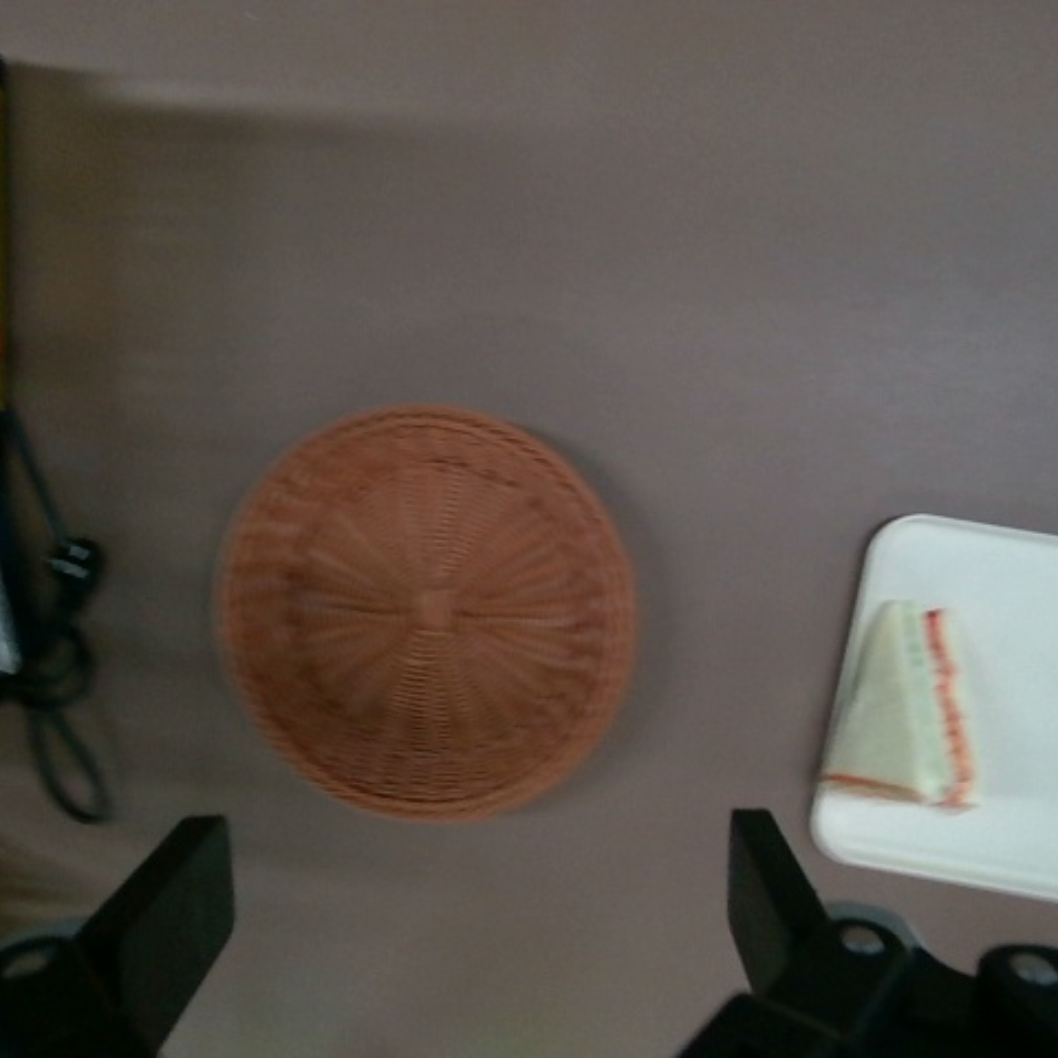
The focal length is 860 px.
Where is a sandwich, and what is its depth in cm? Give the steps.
Pixel: (907, 708)
Edges: (896, 799), (923, 606)
Size in the image = √((923 - 896)² + (799 - 606)²) = 195 px
Physical size ≈ 14.0 cm
Distance from the camera = focal length · physical size / size in the image = 860 · 14.0 / 195 = 61.7 cm
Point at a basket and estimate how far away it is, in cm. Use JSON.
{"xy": [426, 611], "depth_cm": 63.3}
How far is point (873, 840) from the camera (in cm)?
64.1
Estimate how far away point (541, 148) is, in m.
0.60
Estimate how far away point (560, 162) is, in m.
0.60
